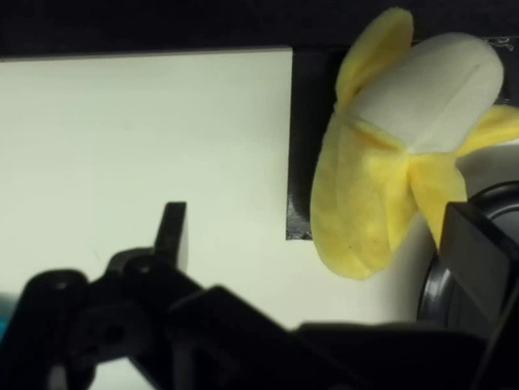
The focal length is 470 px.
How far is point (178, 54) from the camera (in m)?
0.245
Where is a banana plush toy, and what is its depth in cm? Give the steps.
Position in the image: (415, 117)
Endpoints: (314, 244), (481, 40)
Span in the image = √((481 − 314)² + (244 − 40)²) = 264 px
True span ≈ 11.0 cm
Depth = focal length × true span / span in the image = 470 × 11.0 / 264 = 19.6 cm
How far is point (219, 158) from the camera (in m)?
0.262
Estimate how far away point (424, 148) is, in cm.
19.2
